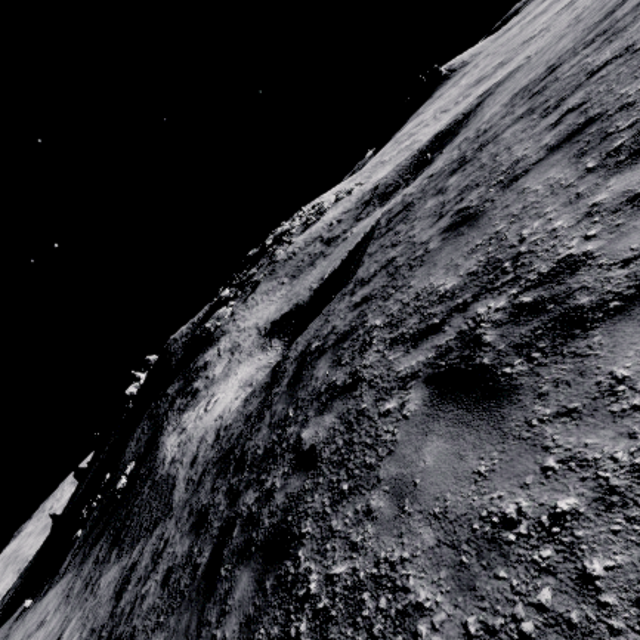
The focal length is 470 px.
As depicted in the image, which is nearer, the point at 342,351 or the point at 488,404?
the point at 488,404

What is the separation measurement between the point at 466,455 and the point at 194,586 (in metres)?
4.70

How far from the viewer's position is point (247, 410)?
11.9 meters

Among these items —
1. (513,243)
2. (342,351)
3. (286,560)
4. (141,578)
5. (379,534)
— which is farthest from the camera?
(141,578)

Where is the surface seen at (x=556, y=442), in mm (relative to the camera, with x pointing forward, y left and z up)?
(2477, -1203, -638)

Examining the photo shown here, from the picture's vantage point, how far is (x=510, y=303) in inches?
160

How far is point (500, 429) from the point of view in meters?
2.92

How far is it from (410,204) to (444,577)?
37.1 feet

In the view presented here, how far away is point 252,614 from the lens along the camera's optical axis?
3952 mm

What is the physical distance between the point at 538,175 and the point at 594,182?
1.55 m

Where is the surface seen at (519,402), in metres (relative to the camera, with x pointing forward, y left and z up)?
(2.97, -1.21, -0.52)

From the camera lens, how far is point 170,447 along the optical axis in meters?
18.2

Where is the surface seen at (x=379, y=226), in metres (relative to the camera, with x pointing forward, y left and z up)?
(14.50, -1.71, 2.71)

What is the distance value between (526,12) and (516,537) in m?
92.2

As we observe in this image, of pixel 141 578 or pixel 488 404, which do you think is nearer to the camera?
pixel 488 404

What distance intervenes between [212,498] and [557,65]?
1147 centimetres

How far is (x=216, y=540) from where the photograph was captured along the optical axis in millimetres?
6415

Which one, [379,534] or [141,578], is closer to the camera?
[379,534]

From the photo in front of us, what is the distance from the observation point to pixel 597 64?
7.67m

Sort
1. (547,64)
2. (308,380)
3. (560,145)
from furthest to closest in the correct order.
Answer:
1. (547,64)
2. (308,380)
3. (560,145)

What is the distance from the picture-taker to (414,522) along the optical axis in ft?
9.61

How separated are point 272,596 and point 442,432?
2057 mm

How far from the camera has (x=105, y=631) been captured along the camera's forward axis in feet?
27.8
